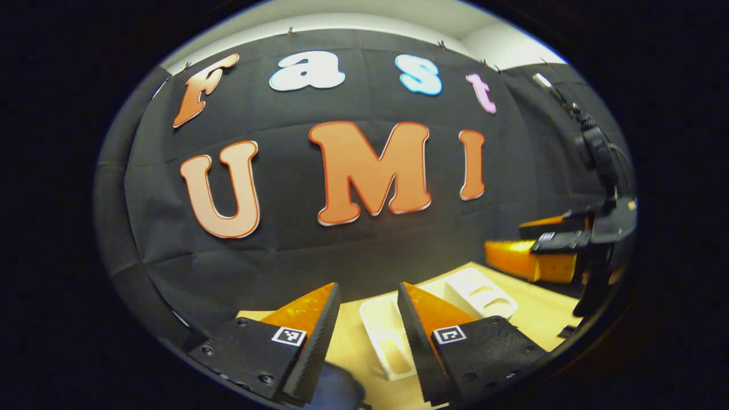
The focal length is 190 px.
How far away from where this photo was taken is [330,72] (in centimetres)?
39.0

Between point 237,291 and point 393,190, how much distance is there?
693mm

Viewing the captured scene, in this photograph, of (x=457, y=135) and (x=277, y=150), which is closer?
(x=277, y=150)

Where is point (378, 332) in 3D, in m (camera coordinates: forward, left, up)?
(0.393, -0.041, -0.400)

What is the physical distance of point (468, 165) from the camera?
587 mm

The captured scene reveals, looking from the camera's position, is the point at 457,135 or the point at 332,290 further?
the point at 457,135

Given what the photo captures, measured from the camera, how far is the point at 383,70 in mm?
429

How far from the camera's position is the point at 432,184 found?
21.86 inches

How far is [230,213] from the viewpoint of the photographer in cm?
41.7

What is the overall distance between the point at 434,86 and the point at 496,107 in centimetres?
42.9

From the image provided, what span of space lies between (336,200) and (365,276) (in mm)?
320

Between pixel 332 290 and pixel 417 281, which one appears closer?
pixel 332 290

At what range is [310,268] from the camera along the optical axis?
52.1 centimetres

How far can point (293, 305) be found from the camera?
9.1cm

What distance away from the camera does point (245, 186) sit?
1.343 ft

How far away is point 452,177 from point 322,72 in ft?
1.909

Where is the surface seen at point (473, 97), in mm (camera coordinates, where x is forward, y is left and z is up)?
(538, -480, 543)

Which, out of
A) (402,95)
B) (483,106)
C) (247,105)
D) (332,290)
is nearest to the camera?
(332,290)

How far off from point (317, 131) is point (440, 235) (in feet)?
1.862

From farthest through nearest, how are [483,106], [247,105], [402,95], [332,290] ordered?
[483,106]
[402,95]
[247,105]
[332,290]

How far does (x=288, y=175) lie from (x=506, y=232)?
3.534 feet

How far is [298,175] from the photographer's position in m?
0.442

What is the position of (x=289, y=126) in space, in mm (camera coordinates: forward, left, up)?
(405, 196, 243)
